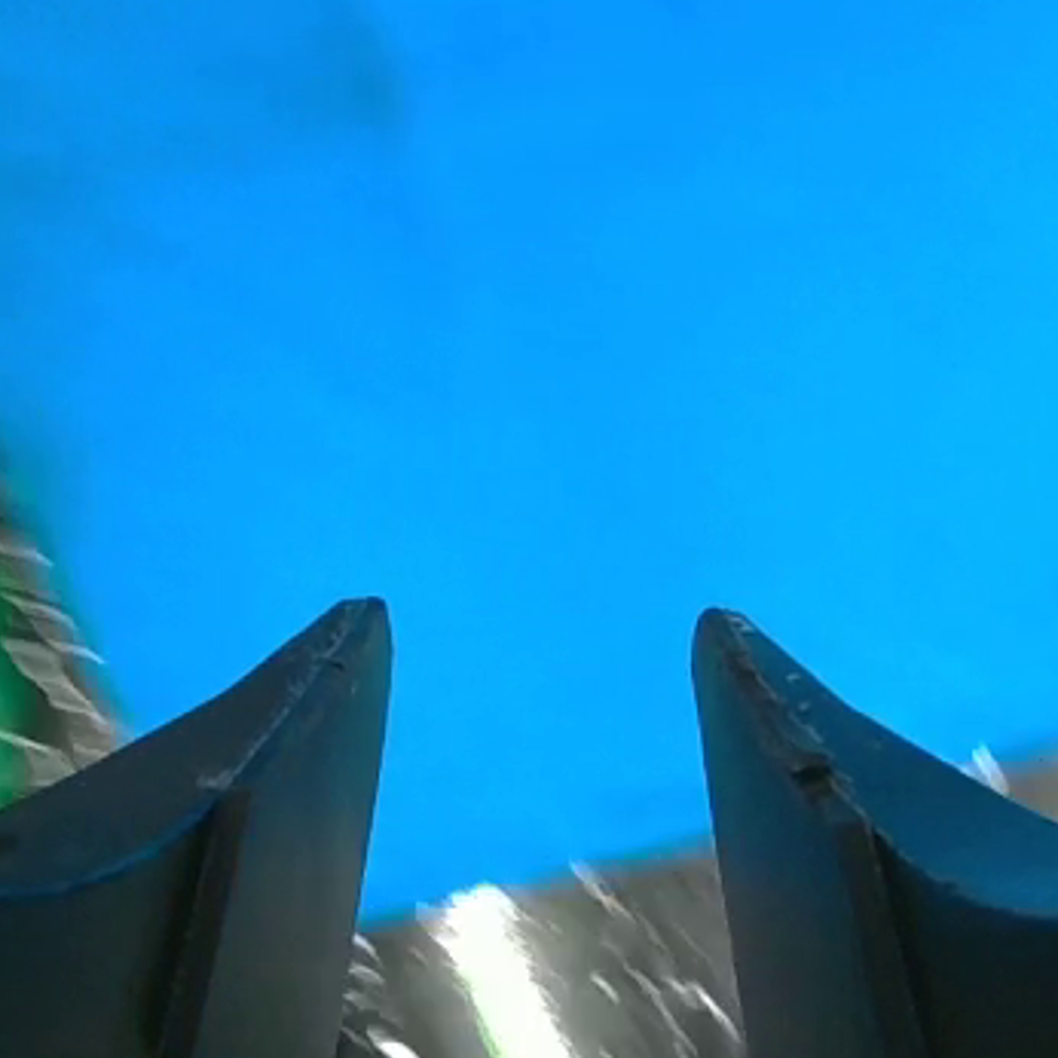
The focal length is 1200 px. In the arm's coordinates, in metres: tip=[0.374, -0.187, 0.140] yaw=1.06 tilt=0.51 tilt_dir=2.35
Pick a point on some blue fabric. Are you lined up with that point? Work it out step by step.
Blue fabric: at (912, 200)
Where the gripper would land: (462, 357)
Error right in the picture ≈ 0.099 m
Error up in the picture ≈ 0.034 m
Picture right, in the arm's axes = (cos(yaw), sin(yaw)) = (cos(1.06), sin(1.06)) = (0.489, 0.872)
Picture up, in the arm's axes = (-sin(yaw), cos(yaw)) = (-0.872, 0.489)
Move = error right × picture right + error up × picture up = 0.099 × (0.489, 0.872) + 0.034 × (-0.872, 0.489) = (0.019, 0.103) m
Goal = tip + move = (0.374, -0.187) + (0.019, 0.103) = (0.393, -0.084) m
Distance to move = √(0.019² + 0.103²) = 0.105 m
Lined up (within 0.02 m)? 0.105 ≥ 0.02, so no
